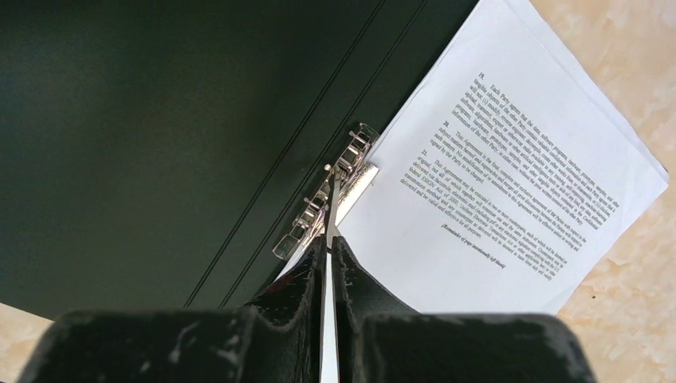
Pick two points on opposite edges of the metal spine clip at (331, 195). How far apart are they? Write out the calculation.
Physical size: about 10.0 cm
Edge pixels: (285, 259), (377, 133)
Size in pixels = sqrt((377 - 285)^2 + (259 - 133)^2) = 156 px
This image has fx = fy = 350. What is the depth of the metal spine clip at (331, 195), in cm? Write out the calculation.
Distance from the camera = focal length * physical size / size in pixels = 350 * 10.0 / 156 = 22.4 cm
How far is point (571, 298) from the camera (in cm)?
28.8
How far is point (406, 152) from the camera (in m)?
0.216
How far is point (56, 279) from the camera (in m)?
0.203
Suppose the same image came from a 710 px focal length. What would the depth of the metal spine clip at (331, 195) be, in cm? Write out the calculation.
Distance from the camera = focal length * physical size / size in pixels = 710 * 10.0 / 156 = 45.5 cm
